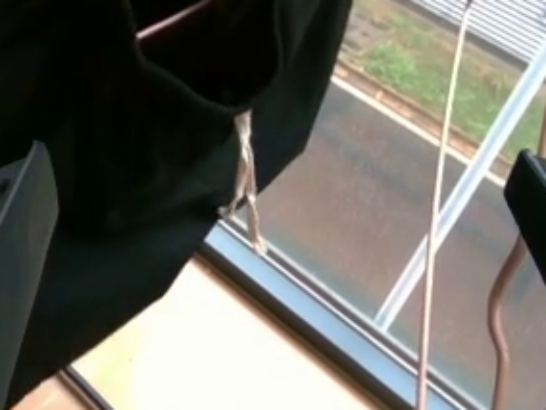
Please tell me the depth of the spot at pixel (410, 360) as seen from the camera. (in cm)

117.6

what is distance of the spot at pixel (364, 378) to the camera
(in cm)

117.6

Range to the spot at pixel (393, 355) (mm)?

1193

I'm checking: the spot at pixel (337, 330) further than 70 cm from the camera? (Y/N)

Y

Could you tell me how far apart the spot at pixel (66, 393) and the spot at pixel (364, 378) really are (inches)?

21.6

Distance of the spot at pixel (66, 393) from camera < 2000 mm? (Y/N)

Y

